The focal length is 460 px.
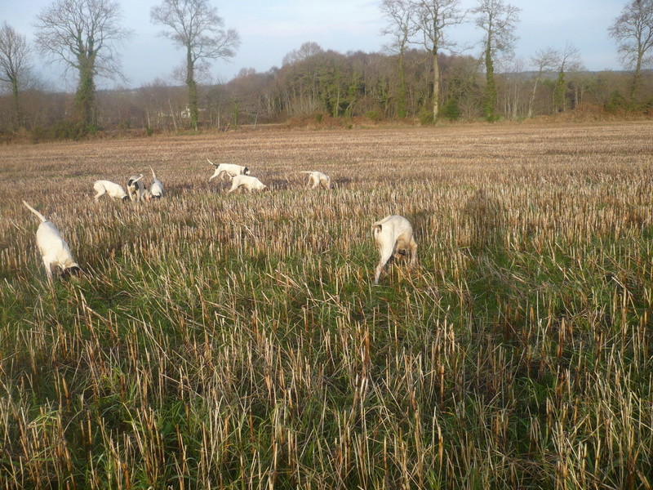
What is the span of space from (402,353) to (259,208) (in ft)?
18.0

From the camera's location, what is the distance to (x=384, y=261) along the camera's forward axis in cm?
399

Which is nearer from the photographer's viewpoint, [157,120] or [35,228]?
[35,228]

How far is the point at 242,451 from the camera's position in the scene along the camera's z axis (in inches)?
79.7

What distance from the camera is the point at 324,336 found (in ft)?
10.3

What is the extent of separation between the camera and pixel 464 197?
7922 mm

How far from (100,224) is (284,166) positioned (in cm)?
898

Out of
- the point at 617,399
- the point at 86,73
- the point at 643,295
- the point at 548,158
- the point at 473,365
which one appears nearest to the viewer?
the point at 617,399

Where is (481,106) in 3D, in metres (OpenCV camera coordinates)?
(15.51, -13.80, 46.03)

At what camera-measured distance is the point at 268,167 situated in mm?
15273

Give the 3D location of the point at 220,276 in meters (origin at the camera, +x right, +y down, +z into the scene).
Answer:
(-1.01, 0.30, 4.40)

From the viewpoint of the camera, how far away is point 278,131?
40906 mm

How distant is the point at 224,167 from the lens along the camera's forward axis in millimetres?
11859

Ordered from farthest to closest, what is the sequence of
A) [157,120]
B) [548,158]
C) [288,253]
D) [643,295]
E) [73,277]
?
[157,120]
[548,158]
[288,253]
[73,277]
[643,295]

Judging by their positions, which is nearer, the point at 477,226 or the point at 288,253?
the point at 288,253

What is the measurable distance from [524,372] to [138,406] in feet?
7.09

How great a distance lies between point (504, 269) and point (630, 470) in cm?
249

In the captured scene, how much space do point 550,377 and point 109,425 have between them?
2.38 metres

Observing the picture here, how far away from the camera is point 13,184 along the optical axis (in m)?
12.4

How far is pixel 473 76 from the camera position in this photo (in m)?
47.3

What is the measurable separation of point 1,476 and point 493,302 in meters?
3.22

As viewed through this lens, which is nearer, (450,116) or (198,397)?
(198,397)

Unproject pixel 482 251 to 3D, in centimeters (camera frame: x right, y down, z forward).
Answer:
(170, 7, 501)
